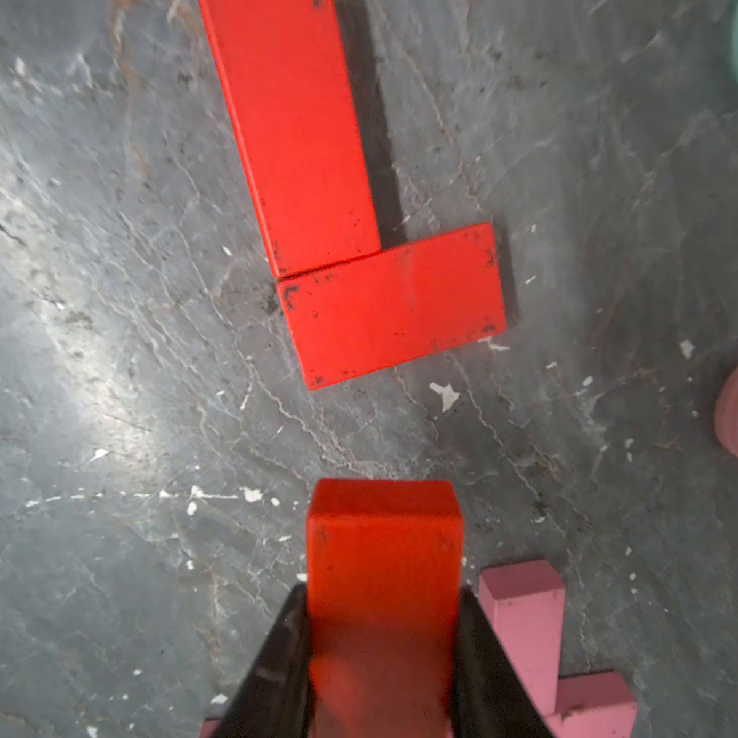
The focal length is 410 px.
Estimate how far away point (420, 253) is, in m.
0.115
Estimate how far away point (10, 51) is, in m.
0.100
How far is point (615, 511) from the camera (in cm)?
16.8
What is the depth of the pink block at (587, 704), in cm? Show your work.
True span ≈ 3.6 cm
Edges: (556, 704), (636, 704)
Apparent span = 636 − 556 = 80 px
Distance = focal length × true span / apparent span = 410 × 3.6 / 80 = 18.4 cm
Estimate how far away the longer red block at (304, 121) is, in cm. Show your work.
True span ≈ 2.9 cm
Edges: (237, 140), (353, 109)
Apparent span = √((353 − 237)² + (140 − 109)²) = 120 px
Distance = focal length × true span / apparent span = 410 × 2.9 / 120 = 9.9 cm
